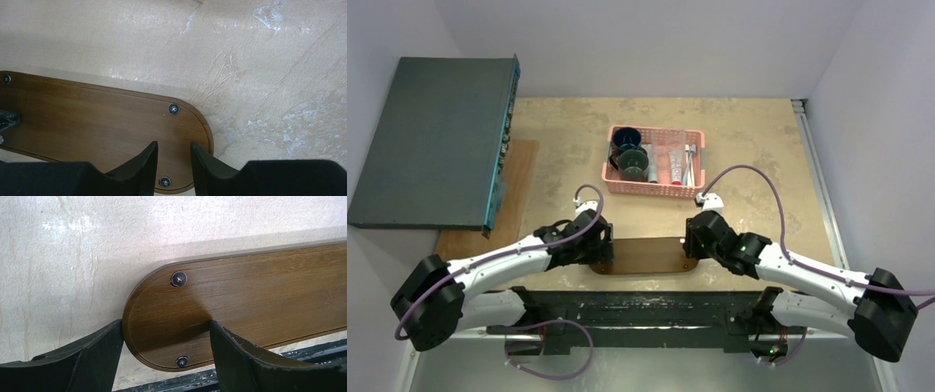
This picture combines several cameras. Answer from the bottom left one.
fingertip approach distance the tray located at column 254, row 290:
2.3 cm
